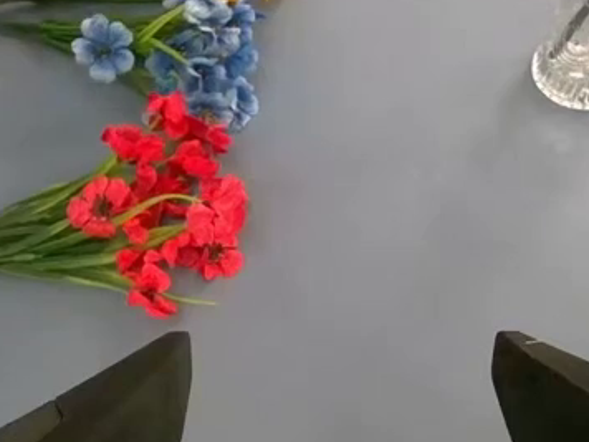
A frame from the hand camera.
Question: Could you tell me the width of the red flower at (103,199) in mm? No need to be exact. Say it as you would aloud.
Answer: Twenty-three millimetres

Question: Distance of the red flower at (103,199) from the lens in mm? No need to be exact. Say it as you would aloud.
Answer: Two hundred ninety-seven millimetres

Question: Whats the length of the red flower at (103,199)
In mm, please. No need to be exact. Say it as you would aloud.
Answer: Thirty-three millimetres

